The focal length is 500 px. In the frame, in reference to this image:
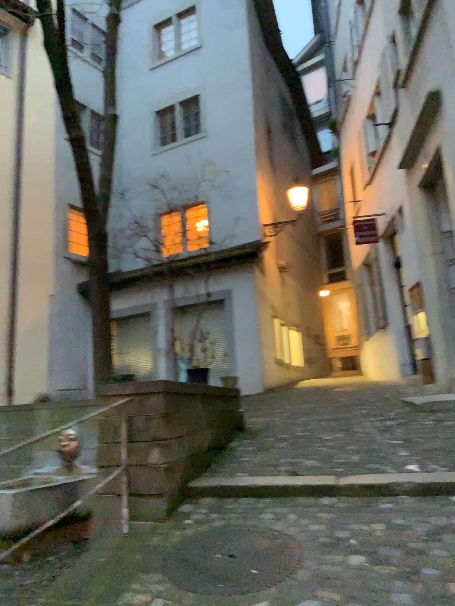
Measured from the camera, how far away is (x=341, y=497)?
3219mm

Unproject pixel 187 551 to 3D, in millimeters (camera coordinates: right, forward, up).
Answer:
(-210, 2686, -1363)

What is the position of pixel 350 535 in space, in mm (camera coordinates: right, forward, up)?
(670, 2713, -1287)

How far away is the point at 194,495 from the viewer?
3.47m

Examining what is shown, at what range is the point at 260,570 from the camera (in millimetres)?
2436

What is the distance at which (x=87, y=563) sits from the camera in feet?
8.75

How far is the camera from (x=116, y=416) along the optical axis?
3.37 metres

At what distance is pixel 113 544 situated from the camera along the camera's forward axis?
2.85 metres

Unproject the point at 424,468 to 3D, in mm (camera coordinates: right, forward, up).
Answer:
(1346, 3426, -1174)

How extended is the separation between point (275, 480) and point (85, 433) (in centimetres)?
133

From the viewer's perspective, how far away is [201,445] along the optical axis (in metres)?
3.85

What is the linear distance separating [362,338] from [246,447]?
62.1 inches

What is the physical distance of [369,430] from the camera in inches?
183

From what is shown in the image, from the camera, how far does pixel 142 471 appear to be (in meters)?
3.42
